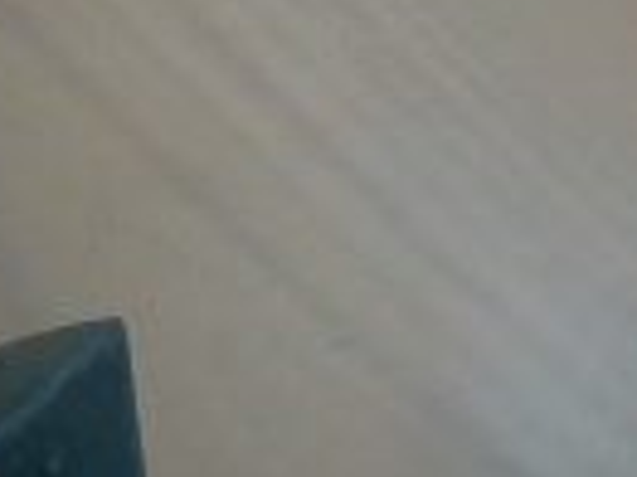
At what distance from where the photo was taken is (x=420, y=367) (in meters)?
0.132

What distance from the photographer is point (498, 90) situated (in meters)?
0.144

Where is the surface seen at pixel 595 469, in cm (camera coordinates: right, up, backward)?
(3.4, -2.9, -12.6)

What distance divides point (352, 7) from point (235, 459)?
0.205 ft

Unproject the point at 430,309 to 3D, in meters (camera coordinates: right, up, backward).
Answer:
(0.014, -0.009, -0.134)

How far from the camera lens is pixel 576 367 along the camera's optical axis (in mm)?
130

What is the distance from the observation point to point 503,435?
128 mm

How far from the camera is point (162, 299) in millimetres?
137

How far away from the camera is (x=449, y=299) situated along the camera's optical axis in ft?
0.441

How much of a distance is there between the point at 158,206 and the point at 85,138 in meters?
0.013

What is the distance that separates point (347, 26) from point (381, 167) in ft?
0.069

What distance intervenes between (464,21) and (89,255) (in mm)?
58

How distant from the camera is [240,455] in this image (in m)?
0.130

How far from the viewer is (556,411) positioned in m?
0.129

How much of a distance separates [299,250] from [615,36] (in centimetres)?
5.3

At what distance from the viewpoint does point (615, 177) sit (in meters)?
0.138

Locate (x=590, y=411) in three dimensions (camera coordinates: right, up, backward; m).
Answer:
(0.034, -0.022, -0.128)
